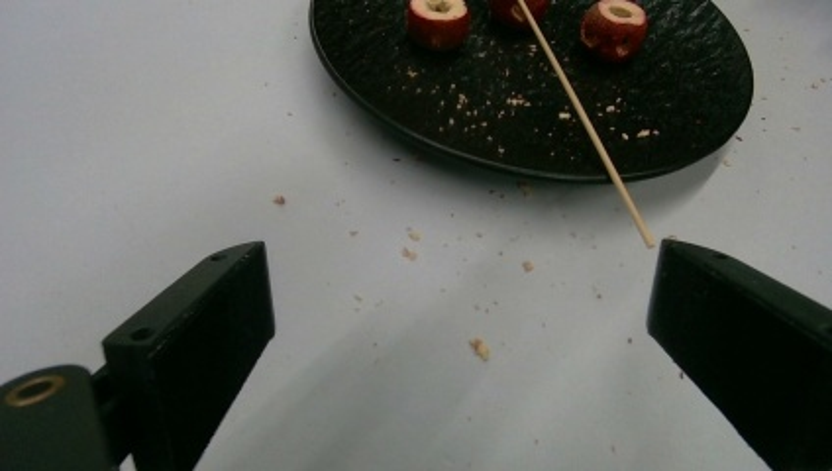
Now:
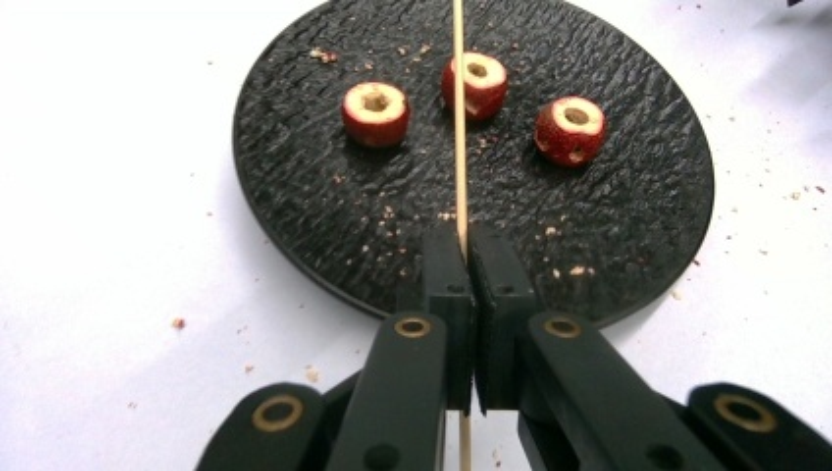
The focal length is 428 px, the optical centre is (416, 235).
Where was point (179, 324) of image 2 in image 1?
[281, 201]
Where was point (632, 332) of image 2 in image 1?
[695, 191]
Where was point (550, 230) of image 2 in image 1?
[610, 108]
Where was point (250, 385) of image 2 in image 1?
[357, 246]
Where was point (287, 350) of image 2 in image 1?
[386, 217]
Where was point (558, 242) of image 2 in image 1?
[619, 117]
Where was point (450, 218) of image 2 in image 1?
[518, 103]
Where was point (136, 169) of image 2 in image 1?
[212, 82]
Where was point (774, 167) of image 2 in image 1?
[791, 65]
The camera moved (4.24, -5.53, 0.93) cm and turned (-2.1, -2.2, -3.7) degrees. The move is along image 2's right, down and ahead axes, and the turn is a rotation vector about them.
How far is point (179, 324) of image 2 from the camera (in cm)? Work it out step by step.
In image 1: (281, 201)
Lens distortion: small
With the camera's turn undone = (281, 201) rotated by (2.1, 2.2, 3.7) degrees = (301, 178)
Shift in y = 178 - 324 = -146 px
Pixels from centre = 178 - 235 = -57 px
Depth = (focal length * move down - pixels from centre * move ahead) / shift = (428 * (-5.53) - (-57) * 0.93) / (-146) = (-2366.84 - (-53.01)) / (-146) = -2313.83 / (-146) = 15.8 cm
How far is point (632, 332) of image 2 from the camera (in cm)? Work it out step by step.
In image 1: (695, 191)
Lens distortion: small
With the camera's turn undone = (695, 191) rotated by (2.1, 2.2, 3.7) degrees = (723, 193)
Shift in y = 193 - 332 = -139 px
Pixels from centre = 193 - 235 = -42 px
Depth = (focal length * move down - pixels from centre * move ahead) / shift = (428 * (-5.53) - (-42) * 0.93) / (-139) = (-2366.84 - (-39.06)) / (-139) = -2327.78 / (-139) = 16.7 cm
